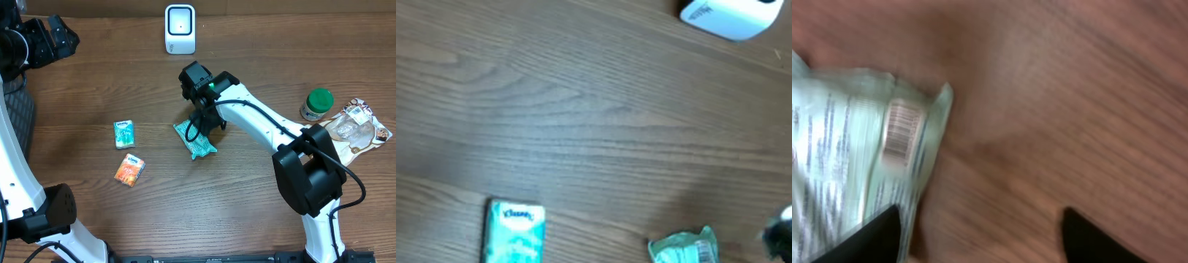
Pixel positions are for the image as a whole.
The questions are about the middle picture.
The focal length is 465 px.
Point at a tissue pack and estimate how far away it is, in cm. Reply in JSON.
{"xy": [515, 242], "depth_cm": 41.7}
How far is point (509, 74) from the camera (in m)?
0.461
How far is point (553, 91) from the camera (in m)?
0.471
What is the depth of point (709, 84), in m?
0.519
